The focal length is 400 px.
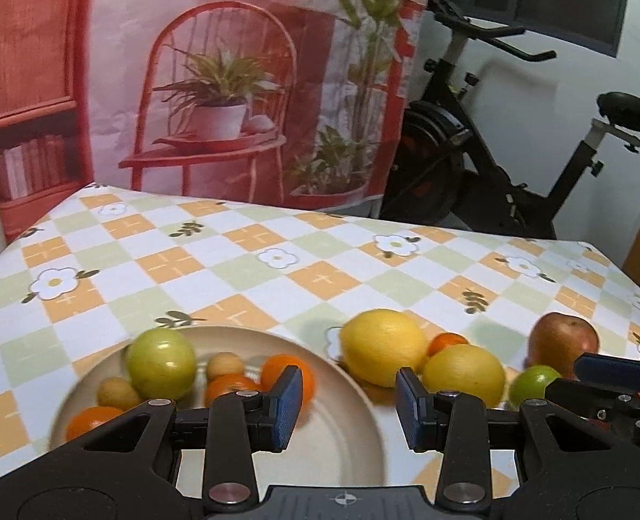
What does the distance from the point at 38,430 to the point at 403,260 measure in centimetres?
40.9

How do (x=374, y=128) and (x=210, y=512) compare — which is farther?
(x=374, y=128)

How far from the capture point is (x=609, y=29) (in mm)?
1026

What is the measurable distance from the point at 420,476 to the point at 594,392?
0.393 feet

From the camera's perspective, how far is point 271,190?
1.11 metres

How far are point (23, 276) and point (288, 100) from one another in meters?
0.83

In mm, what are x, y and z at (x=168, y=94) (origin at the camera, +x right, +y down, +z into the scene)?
(-328, -358, 765)

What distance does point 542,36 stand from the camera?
1202 mm

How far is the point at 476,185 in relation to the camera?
134.6 cm

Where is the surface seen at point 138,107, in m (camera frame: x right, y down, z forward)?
(-0.380, -0.320, 0.731)

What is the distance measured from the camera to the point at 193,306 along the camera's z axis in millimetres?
341

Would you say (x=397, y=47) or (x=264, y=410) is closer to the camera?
(x=264, y=410)

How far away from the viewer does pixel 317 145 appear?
1.16 meters

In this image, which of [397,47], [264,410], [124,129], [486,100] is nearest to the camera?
[264,410]

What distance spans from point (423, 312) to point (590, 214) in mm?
1308

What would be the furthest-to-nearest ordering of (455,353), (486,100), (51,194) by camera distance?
(486,100), (51,194), (455,353)

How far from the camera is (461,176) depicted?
4.480 ft

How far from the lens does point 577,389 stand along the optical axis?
17.0cm

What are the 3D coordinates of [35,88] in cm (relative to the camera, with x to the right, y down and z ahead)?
(-52.5, -31.9, 54.3)

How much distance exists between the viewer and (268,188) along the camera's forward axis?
109.8 centimetres

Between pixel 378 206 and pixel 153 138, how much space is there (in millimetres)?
929

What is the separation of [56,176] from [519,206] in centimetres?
131.8

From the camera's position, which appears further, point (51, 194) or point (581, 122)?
point (581, 122)
